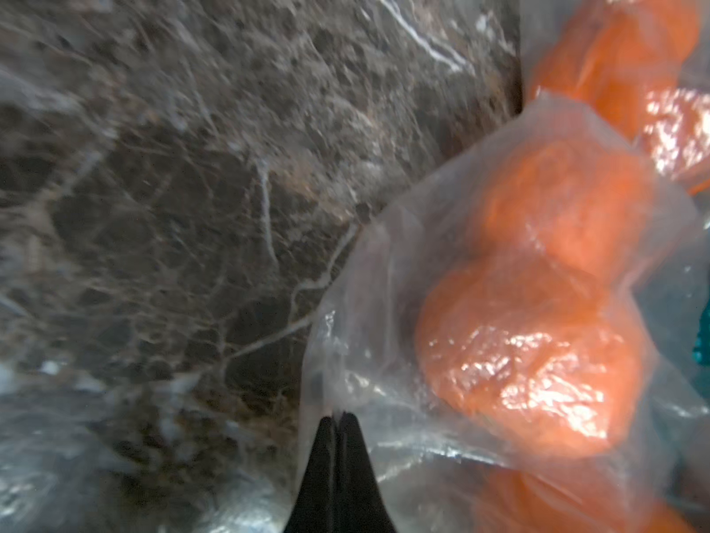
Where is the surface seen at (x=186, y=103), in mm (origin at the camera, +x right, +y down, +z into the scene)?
(-61, -55, 101)

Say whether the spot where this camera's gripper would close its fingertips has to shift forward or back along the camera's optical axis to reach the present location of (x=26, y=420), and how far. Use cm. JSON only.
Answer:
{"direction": "back", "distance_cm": 2.3}

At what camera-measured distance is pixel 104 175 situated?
86 millimetres

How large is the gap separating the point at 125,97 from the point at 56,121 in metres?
0.020

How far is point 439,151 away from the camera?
6.63 inches

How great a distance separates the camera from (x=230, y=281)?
103 mm

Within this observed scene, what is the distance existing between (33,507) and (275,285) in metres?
0.084

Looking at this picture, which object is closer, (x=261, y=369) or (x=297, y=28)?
(x=261, y=369)

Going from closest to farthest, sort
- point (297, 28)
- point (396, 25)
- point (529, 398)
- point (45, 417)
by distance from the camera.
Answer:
point (45, 417)
point (529, 398)
point (297, 28)
point (396, 25)

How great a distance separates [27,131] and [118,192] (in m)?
0.026

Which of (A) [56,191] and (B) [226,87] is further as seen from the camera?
(B) [226,87]

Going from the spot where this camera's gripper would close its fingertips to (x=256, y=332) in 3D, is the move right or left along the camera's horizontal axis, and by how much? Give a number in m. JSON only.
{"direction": "left", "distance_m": 0.029}

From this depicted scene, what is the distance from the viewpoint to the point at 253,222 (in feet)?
0.359

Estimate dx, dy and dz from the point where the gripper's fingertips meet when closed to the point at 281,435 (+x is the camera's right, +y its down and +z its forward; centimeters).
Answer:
(-2.0, 0.9, 1.1)

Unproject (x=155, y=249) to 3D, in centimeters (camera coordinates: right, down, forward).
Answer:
(-6.5, -0.5, 9.2)

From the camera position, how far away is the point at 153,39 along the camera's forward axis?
97 millimetres

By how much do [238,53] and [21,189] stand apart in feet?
0.274

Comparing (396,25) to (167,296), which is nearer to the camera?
(167,296)

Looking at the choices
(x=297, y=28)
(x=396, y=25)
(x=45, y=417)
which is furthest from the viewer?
(x=396, y=25)

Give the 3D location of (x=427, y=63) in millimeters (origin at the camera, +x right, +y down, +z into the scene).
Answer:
(40, -108, 171)

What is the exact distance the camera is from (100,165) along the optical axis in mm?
86

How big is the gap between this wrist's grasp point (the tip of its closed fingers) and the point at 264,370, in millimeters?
31

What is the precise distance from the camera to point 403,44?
16.2 cm

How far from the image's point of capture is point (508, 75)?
0.213m

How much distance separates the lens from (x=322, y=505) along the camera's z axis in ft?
0.204

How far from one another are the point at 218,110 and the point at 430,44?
0.134m

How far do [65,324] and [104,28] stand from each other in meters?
0.089
